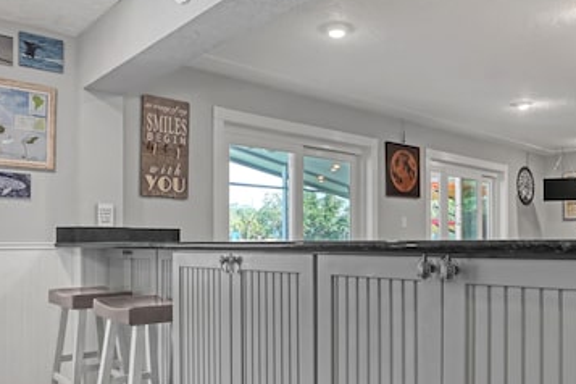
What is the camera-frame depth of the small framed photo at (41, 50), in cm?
340.0
